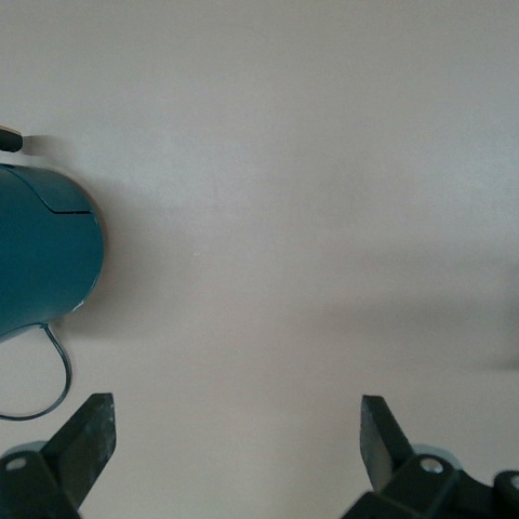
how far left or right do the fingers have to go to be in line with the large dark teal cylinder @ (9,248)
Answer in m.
0.241 m to the left.
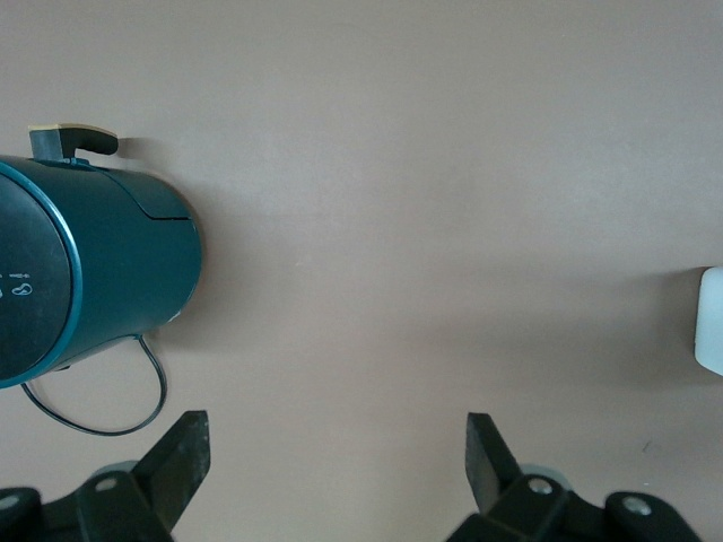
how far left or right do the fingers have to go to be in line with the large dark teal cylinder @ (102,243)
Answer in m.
0.237 m to the left.
